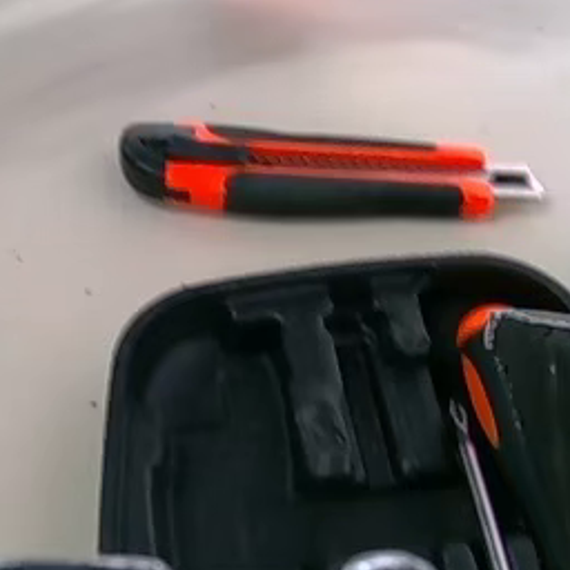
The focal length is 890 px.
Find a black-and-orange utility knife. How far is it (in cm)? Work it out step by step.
Position in the image: (201, 165)
Edge pixels: (122, 160), (541, 195)
Span in pixels = sqrt((541 - 122)^2 + (195 - 160)^2) = 420 px
True span: about 15.4 cm
Distance from the camera = focal length * true span / span in pixels = 890 * 15.4 / 420 = 32.6 cm
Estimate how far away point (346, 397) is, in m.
0.251
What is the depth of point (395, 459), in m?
0.246
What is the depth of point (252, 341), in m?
0.270
